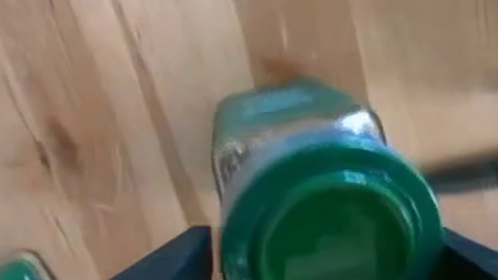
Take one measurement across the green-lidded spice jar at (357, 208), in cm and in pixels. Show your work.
Real span ≈ 4.1 cm
Edges: (223, 220), (435, 202)
Apparent span = √((435 − 223)² + (220 − 202)²) = 213 px
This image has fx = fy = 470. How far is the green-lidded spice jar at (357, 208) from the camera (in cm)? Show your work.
Depth = focal length × real span ÷ apparent span = 470 × 4.1 ÷ 213 = 9.0 cm
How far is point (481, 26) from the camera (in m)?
0.189
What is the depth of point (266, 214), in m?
0.087
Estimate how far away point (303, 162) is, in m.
0.086
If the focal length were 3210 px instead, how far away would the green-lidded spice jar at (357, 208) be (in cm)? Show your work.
Depth = focal length × real span ÷ apparent span = 3210 × 4.1 ÷ 213 = 61.8 cm
